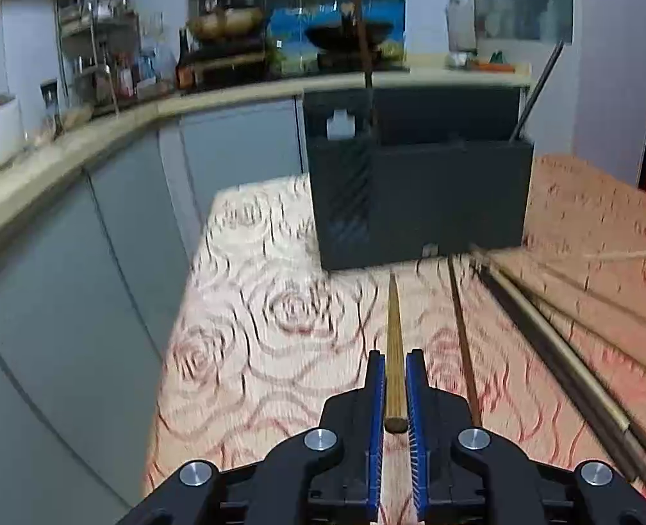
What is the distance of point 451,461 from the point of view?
7.2 centimetres

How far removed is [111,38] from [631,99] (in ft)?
6.007

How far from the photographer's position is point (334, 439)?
7.9 centimetres

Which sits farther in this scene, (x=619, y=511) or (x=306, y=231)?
(x=306, y=231)

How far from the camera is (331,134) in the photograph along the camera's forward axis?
1.030 ft

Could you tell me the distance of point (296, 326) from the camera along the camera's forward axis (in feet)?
1.047

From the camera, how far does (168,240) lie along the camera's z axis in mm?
1205

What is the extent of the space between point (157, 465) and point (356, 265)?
0.819 feet

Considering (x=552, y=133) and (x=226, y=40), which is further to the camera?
(x=226, y=40)

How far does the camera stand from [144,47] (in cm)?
142.6

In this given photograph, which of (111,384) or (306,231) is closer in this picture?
(306,231)

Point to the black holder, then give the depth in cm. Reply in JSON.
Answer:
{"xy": [423, 200], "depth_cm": 34.4}

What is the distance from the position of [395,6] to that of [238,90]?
2.816ft

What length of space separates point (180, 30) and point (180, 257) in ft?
3.187

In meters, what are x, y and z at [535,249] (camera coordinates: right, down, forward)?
(0.222, -0.015, 0.373)

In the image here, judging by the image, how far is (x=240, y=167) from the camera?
1.213 metres

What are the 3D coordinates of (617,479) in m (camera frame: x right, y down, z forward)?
(0.056, 0.044, 0.053)

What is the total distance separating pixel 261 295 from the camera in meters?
0.363
